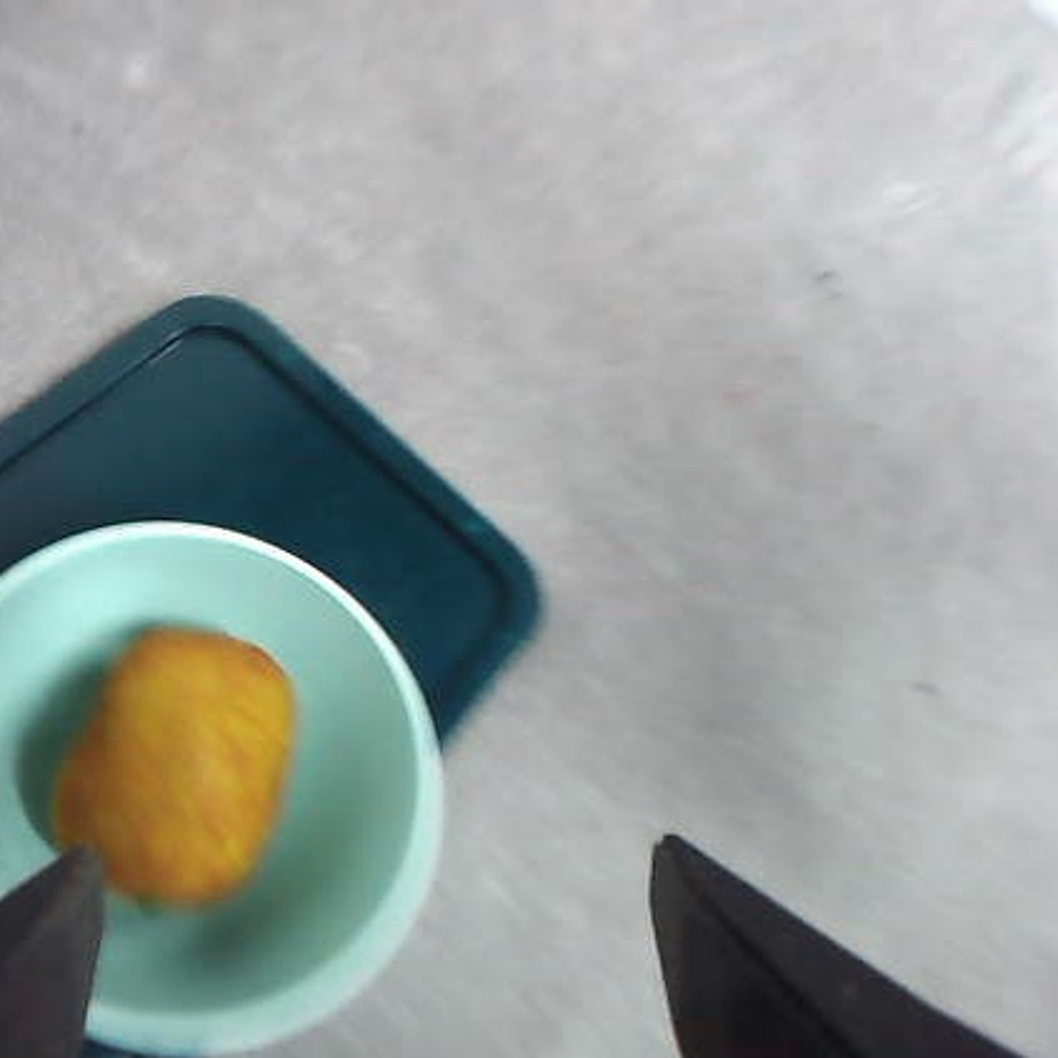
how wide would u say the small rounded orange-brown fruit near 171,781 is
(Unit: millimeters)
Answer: 52 mm.
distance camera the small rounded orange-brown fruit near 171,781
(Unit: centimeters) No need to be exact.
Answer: 28 cm.
